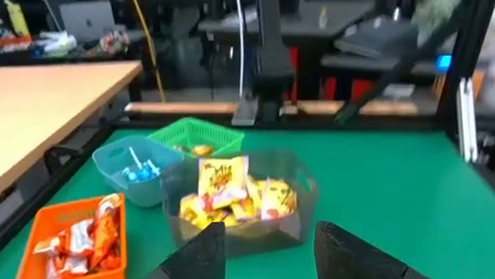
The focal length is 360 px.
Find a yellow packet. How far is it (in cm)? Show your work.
Position in the image: (222, 172)
Edges: (222, 159), (222, 207)
Size in pixels = 207 − 159 = 48 px
Actual size ≈ 7.1 cm
Distance from the camera = focal length × actual size ÷ size in pixels = 360 × 7.1 ÷ 48 = 53.2 cm
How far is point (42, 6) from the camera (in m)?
3.004
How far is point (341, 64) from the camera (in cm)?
99.6
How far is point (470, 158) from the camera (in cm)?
63.7
